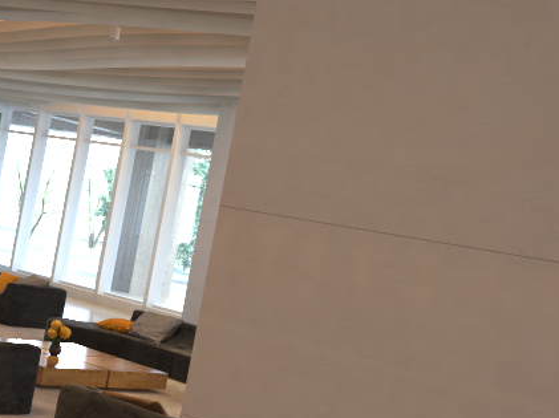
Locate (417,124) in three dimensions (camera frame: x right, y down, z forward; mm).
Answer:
(354, -217, 3040)

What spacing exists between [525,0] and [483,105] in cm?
27

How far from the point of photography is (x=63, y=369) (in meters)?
11.1

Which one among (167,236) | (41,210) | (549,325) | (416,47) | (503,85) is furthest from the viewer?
(41,210)

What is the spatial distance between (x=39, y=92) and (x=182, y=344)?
7.38m

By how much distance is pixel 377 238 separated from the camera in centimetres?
307

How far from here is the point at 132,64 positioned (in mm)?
14054

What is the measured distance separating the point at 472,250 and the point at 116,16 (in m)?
8.16

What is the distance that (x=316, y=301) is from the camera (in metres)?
3.18

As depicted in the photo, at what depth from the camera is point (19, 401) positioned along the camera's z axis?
943 cm

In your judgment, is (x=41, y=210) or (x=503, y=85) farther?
(x=41, y=210)

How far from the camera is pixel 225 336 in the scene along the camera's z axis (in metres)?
3.38

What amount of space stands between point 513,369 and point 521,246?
0.96 feet

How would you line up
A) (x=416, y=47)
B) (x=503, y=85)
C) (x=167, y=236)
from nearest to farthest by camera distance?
(x=503, y=85) → (x=416, y=47) → (x=167, y=236)

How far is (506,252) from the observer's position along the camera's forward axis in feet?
9.23

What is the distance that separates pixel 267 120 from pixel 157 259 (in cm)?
1766

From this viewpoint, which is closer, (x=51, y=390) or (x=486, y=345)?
(x=486, y=345)

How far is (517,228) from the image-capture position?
2.80 meters

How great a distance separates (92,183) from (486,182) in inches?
794

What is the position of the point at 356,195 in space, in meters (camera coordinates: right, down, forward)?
(0.20, -0.03, 3.14)

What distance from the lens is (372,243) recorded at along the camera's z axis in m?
3.08

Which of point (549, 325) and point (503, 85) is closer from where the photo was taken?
point (549, 325)

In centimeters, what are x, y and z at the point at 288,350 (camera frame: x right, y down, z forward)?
(3, 39, 322)
